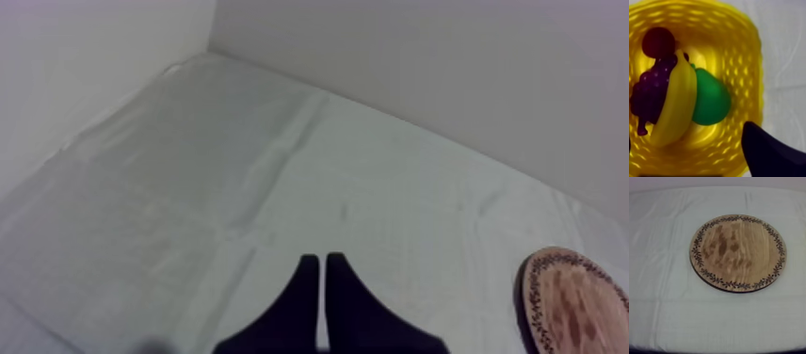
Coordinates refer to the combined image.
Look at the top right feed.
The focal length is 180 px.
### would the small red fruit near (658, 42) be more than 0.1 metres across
No

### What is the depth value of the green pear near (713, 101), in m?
0.239 metres

